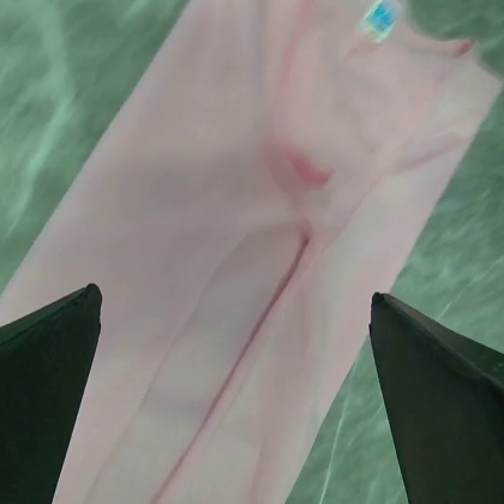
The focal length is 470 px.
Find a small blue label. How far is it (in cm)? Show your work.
Location: (381, 17)
Edge pixels: (368, 33), (393, 7)
Span in the image = √((393 - 368)² + (33 - 7)²) = 36 px
True span ≈ 2.8 cm
Depth = focal length · true span / span in the image = 470 · 2.8 / 36 = 36.6 cm
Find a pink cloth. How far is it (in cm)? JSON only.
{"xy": [263, 183], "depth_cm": 31.8}
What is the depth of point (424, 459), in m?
0.102
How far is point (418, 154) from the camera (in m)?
0.373
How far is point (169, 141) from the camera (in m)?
0.289
